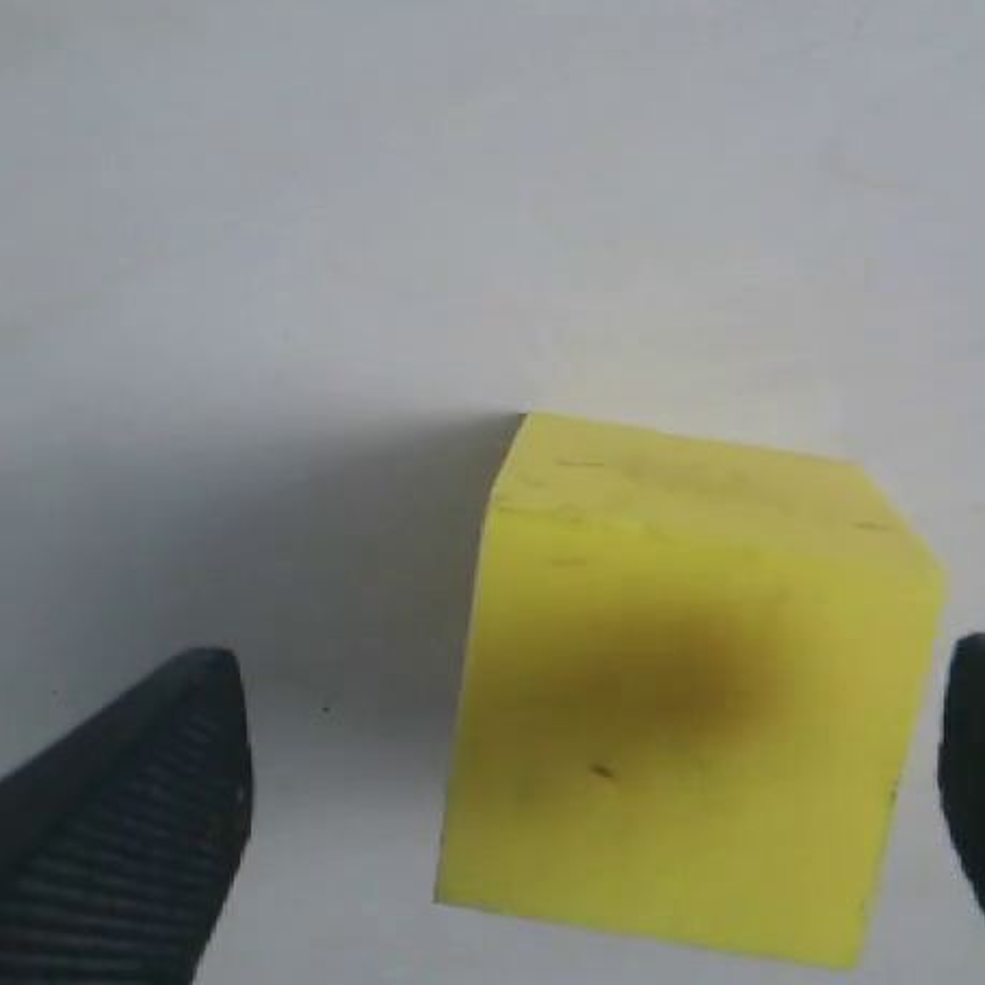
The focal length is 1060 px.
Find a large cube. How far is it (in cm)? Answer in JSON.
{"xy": [704, 618], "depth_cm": 14.0}
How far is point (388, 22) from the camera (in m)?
0.18
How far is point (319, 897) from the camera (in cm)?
22.0
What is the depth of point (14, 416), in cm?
20.1
